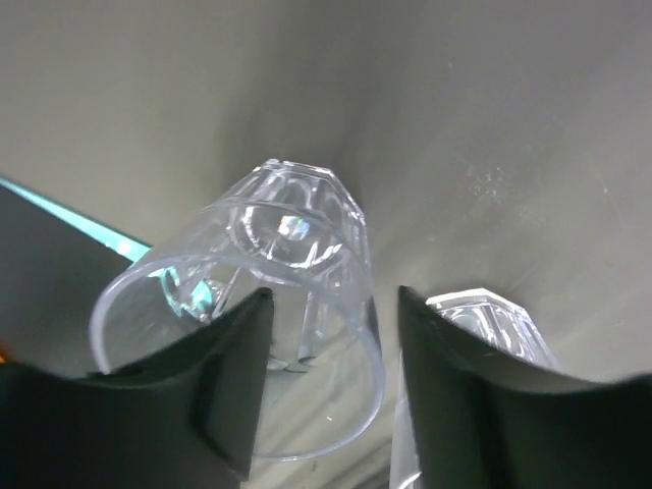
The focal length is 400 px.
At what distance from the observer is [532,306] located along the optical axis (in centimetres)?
19.7

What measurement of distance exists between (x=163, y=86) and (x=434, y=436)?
0.157m

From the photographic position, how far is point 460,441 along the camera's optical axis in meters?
0.067

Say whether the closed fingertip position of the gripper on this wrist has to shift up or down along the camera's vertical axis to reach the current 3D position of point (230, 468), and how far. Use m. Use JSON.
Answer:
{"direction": "down", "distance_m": 0.032}

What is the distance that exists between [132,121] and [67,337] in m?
0.149

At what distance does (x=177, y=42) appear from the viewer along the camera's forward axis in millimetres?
150

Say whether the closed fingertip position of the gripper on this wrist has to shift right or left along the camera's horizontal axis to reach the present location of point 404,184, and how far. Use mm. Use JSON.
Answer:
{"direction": "right", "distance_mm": 31}

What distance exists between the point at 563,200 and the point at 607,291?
0.057m

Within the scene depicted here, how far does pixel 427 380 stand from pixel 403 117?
10.4 cm

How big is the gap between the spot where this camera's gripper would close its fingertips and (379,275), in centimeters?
5.3

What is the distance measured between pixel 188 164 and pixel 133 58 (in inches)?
1.80

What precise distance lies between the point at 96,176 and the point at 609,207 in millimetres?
229

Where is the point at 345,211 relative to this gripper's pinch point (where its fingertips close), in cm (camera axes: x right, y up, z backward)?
(0.5, 3.4, -2.5)

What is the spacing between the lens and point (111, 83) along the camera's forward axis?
0.528ft

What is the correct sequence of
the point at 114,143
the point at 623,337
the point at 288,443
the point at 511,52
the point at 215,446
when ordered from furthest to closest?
the point at 288,443 → the point at 623,337 → the point at 114,143 → the point at 511,52 → the point at 215,446

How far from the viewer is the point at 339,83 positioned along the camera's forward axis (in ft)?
0.499

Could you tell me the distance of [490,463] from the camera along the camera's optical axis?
6.1cm

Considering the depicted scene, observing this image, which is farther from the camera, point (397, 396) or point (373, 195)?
point (397, 396)

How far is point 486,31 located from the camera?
13.8cm

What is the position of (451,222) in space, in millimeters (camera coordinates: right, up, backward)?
(54, 10, -178)

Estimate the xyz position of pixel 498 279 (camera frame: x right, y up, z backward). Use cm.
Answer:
(8.1, -1.7, -19.1)

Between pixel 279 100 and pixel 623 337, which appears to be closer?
pixel 279 100

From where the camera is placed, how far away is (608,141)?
6.00 inches

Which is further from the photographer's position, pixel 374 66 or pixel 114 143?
pixel 114 143

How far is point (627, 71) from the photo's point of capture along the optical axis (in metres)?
0.140

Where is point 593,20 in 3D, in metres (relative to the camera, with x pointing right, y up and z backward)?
(0.089, 0.076, -0.133)

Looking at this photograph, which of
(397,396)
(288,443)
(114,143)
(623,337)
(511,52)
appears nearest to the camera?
(511,52)
